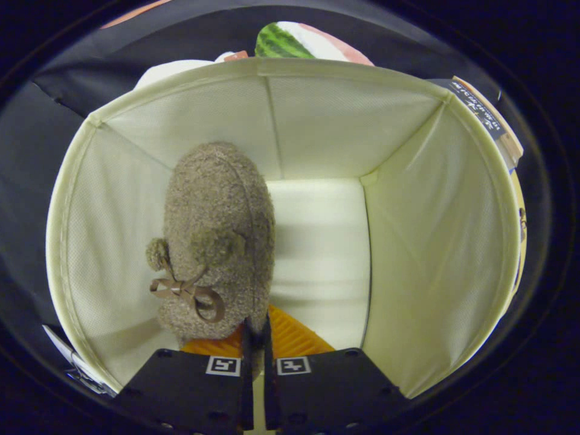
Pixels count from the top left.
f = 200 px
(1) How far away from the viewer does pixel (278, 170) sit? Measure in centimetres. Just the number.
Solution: 17.3
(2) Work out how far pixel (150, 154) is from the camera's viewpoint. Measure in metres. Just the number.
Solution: 0.109
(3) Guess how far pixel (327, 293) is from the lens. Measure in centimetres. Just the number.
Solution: 17.7
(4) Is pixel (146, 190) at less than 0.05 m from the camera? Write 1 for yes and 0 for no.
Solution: 0
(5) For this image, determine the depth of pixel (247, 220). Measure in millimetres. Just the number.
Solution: 89
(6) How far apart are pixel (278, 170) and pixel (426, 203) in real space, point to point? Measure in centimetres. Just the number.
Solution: 12.8
